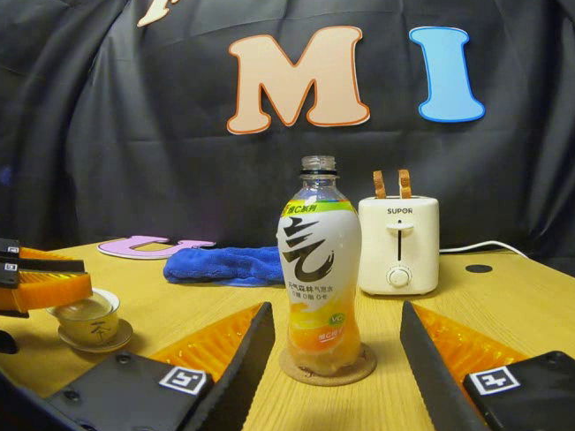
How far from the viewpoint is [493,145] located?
1.797 feet

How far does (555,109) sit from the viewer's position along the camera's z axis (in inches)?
18.03

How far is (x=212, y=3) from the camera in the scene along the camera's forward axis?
2.231 feet

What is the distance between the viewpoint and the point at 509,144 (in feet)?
1.761

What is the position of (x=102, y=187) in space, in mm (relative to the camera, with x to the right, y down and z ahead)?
(-659, -85, 844)

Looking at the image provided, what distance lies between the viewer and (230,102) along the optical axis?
0.723 m

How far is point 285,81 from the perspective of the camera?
2.208 ft

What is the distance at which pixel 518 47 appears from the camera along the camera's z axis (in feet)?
1.468

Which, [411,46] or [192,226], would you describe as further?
[192,226]

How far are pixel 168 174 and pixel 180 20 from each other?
1.998 feet

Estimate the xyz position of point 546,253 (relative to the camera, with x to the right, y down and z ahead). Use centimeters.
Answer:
(72.3, 15.7, 55.5)

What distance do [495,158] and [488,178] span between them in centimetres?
6.3

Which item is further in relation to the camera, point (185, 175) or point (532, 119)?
point (185, 175)

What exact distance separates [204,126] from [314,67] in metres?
0.359

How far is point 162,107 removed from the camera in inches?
30.24

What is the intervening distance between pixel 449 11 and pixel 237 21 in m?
0.640
